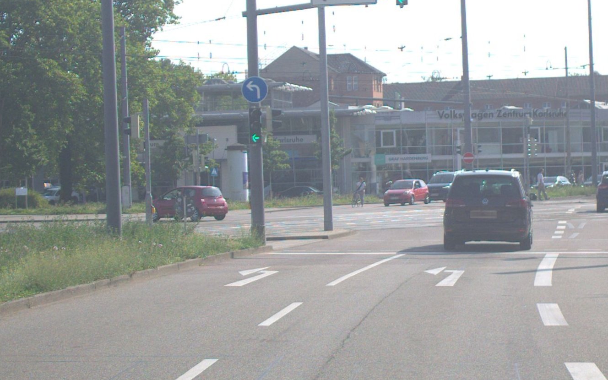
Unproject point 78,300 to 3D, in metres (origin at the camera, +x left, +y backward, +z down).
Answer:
(2.82, -19.69, 1.37)

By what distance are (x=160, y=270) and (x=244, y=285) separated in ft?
6.65

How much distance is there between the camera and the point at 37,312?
18020mm

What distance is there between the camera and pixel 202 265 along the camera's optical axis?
26649 millimetres

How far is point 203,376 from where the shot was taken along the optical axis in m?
12.2

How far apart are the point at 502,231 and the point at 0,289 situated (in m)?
15.7

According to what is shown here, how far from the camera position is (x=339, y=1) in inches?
1397

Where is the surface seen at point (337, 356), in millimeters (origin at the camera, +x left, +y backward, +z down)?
(-290, -13483, 1426)

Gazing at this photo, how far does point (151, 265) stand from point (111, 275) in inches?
84.1

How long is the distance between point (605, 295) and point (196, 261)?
8.35 metres

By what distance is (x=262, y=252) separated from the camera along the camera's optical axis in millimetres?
31607

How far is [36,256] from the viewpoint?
79.2 ft

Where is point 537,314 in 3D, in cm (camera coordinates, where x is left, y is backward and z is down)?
(-265, -1772, 140)

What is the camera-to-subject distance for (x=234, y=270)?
2568 centimetres

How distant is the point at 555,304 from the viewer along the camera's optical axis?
19006 mm

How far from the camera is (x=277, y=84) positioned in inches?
1406
